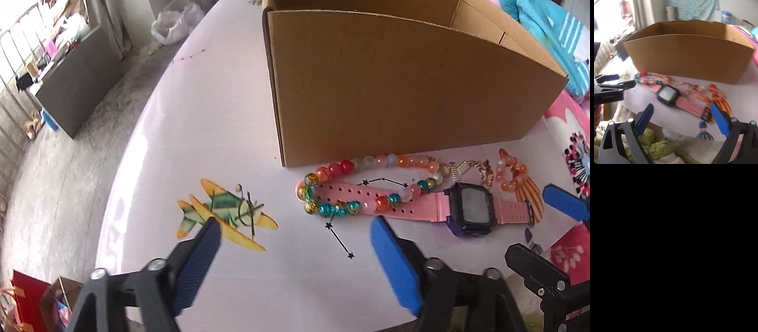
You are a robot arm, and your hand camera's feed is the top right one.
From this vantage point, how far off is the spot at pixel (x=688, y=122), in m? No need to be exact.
about 0.16 meters
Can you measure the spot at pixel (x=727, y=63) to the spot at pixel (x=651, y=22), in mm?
about 1854 millimeters
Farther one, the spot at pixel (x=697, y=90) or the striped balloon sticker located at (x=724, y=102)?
the spot at pixel (x=697, y=90)
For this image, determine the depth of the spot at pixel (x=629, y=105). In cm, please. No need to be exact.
about 20 centimeters
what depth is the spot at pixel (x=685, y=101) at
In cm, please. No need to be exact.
about 17 centimeters
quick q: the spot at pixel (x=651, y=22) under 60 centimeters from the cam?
nope
